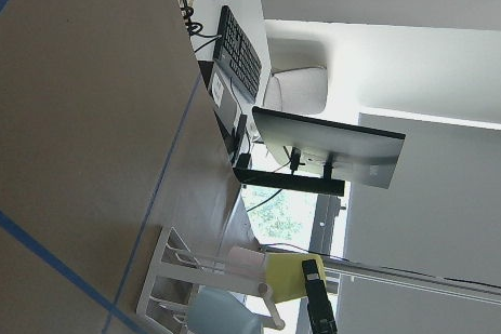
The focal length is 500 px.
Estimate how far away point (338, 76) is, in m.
2.66
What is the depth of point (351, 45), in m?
2.45
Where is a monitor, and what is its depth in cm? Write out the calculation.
Pixel: (333, 150)
Edges: (260, 137), (396, 162)
Size in pixels = √((396 - 260)² + (162 - 137)²) = 138 px
Physical size ≈ 31.3 cm
Distance = focal length × physical size / size in pixels = 500 × 31.3 / 138 = 113.4 cm
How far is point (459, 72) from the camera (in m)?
2.40
